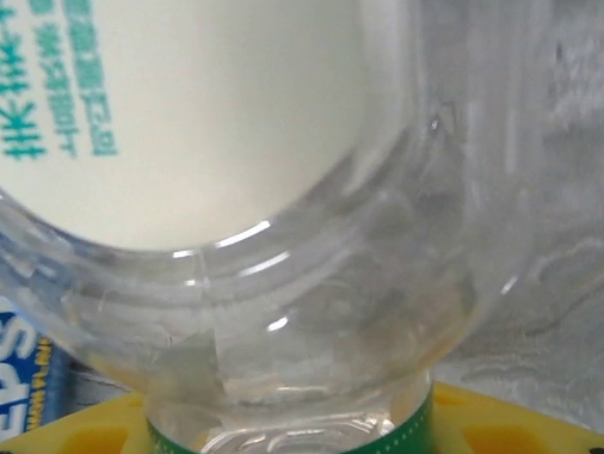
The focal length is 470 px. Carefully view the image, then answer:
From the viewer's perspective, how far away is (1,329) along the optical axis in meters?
0.109

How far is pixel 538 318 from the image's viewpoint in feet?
0.359

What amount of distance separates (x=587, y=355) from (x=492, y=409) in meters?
0.047

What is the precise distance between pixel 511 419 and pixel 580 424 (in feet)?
0.169

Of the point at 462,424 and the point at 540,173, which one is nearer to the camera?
the point at 462,424

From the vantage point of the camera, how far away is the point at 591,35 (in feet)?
0.337

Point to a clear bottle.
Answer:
(270, 176)

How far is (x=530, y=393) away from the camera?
111mm

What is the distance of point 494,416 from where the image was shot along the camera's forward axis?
2.85 inches

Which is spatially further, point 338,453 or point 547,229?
point 547,229

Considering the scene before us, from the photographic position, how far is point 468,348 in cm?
11.5

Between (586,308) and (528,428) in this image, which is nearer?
(528,428)

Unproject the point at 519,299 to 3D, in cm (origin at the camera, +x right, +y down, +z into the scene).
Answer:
(5.1, 1.7, 11.1)

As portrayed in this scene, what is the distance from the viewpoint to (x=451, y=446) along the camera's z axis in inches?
2.54

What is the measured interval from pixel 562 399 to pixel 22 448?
4.33 inches

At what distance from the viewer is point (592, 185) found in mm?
104

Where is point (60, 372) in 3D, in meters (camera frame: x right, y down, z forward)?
(-0.069, 0.041, 0.131)
